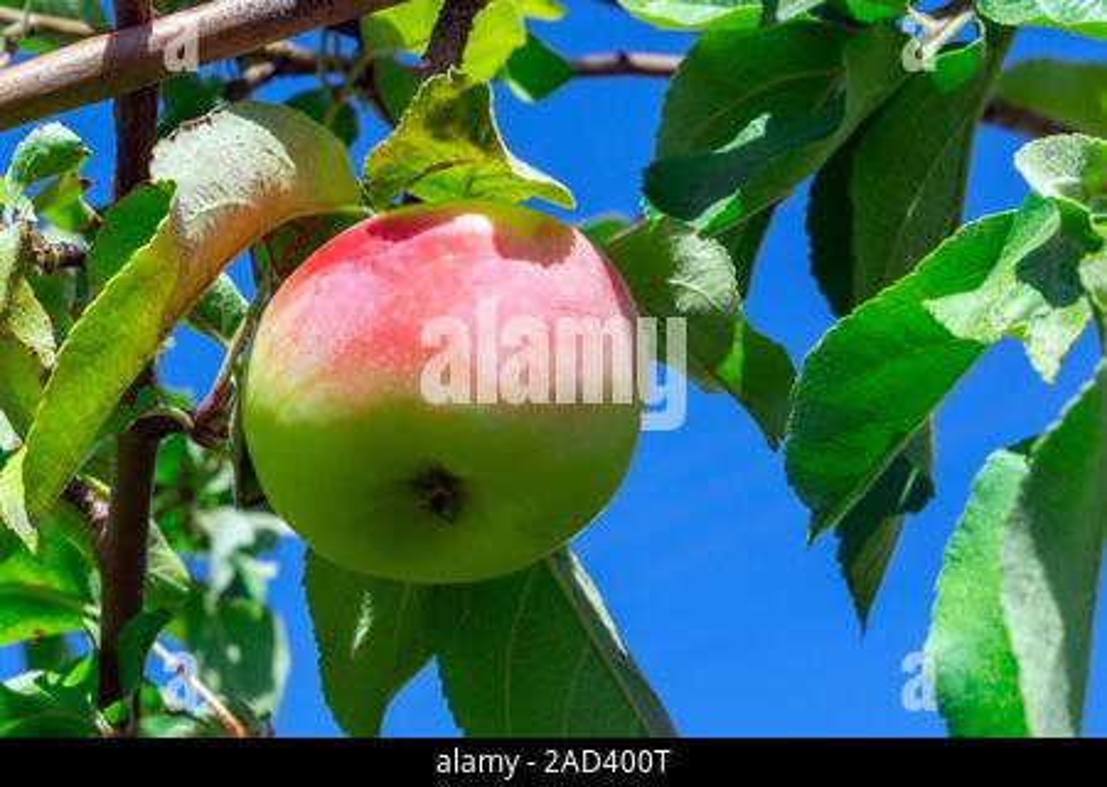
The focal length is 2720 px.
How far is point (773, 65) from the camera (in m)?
0.633
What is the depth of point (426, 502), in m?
0.496
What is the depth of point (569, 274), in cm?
49.9
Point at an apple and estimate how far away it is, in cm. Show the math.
Location: (444, 394)
Opposite edges: (276, 507), (616, 276)
Size in pixels = √((616 - 276)² + (507 - 276)²) = 411 px
Actual size ≈ 7.4 cm
Distance from the camera = focal length × actual size / size in pixels = 2720 × 7.4 / 411 = 49.0 cm
